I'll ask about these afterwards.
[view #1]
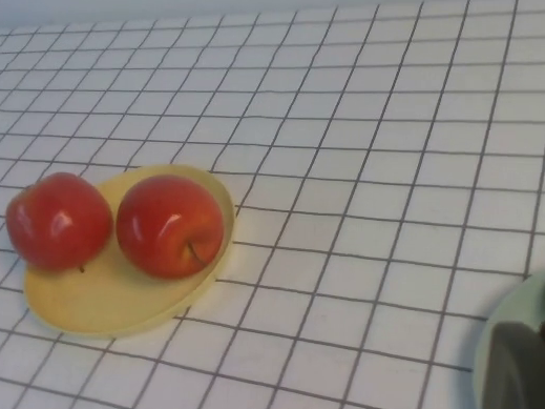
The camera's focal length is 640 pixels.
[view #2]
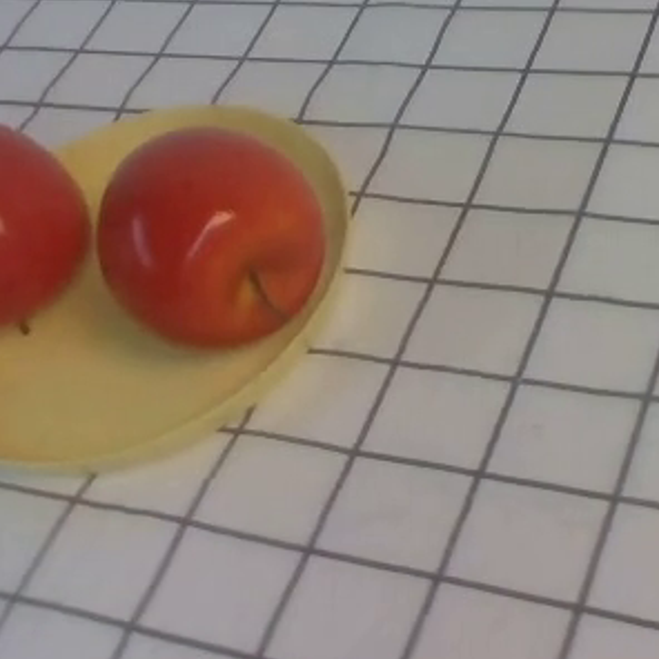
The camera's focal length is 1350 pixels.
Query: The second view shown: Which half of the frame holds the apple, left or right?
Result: Left.
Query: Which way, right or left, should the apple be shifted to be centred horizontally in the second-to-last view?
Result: Right.
